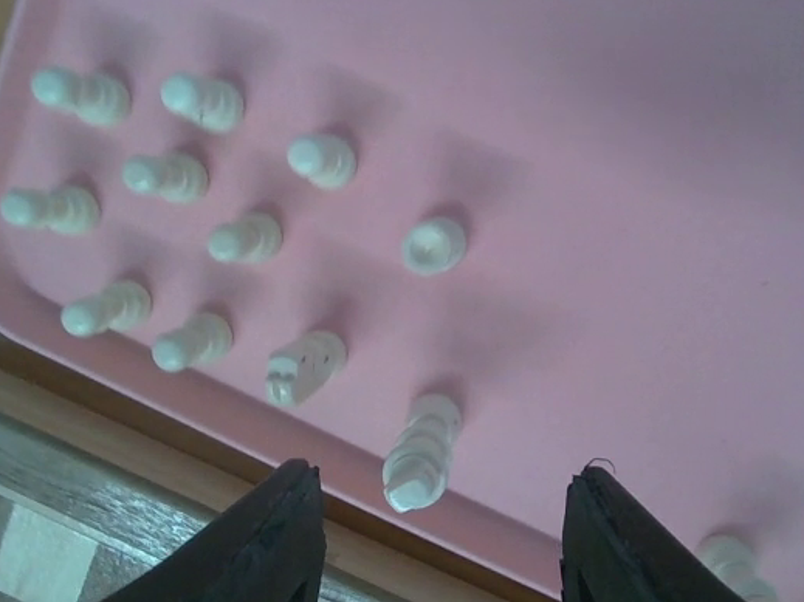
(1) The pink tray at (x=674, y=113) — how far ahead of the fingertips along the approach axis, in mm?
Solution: 109 mm
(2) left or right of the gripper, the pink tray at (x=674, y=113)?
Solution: right
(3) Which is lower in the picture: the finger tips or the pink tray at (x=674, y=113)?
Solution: the finger tips
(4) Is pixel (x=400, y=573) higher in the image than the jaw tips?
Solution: no
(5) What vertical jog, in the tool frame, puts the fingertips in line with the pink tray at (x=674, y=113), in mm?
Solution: up 40 mm
